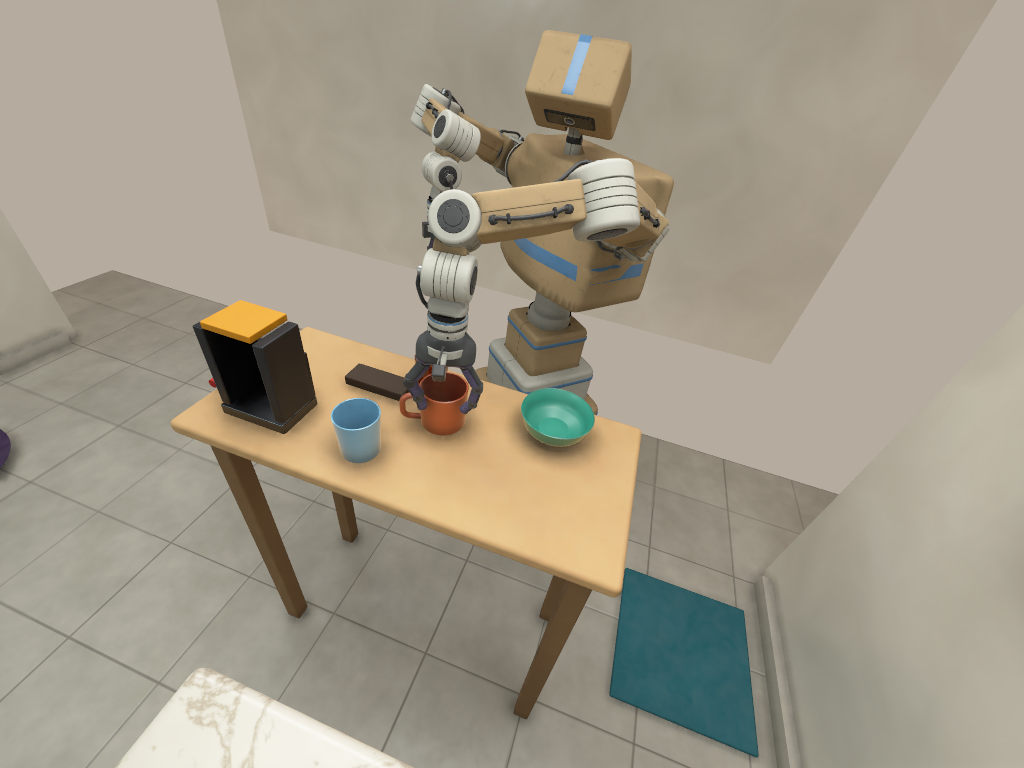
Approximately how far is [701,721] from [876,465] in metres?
0.835

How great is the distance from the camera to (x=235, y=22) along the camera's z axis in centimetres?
252.6

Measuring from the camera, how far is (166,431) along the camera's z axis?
1.723 metres

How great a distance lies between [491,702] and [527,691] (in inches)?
8.41

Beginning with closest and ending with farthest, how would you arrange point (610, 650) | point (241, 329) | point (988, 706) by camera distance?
point (241, 329) < point (988, 706) < point (610, 650)

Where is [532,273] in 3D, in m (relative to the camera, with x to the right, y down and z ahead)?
(0.051, -0.277, 1.080)

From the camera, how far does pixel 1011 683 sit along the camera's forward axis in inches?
27.31

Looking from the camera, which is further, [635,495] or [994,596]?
[635,495]

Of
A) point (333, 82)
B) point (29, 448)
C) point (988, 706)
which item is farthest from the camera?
point (333, 82)

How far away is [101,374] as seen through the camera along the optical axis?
1922 mm

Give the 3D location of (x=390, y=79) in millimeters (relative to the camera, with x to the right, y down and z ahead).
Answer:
(-688, -1725, 2440)

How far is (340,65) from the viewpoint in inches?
97.65

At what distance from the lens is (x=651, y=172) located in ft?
3.000

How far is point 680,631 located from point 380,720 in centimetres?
90.2

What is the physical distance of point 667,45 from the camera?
198.7 cm

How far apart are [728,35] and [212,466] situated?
9.195 feet

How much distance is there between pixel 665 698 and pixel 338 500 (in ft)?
3.596

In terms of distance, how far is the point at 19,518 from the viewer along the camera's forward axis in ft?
4.542

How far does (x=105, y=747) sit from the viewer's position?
1000 millimetres

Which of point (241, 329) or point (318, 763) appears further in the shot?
point (241, 329)

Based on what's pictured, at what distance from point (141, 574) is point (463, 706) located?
1040 millimetres

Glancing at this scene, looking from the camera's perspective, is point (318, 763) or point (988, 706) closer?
point (318, 763)

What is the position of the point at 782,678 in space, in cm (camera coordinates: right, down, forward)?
(77.7, 84.6, 123.7)
